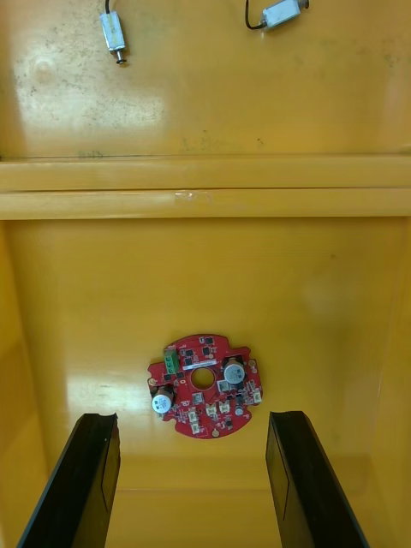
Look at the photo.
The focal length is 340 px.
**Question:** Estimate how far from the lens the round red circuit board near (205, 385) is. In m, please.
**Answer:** 0.281

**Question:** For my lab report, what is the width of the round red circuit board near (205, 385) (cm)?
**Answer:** 8.6

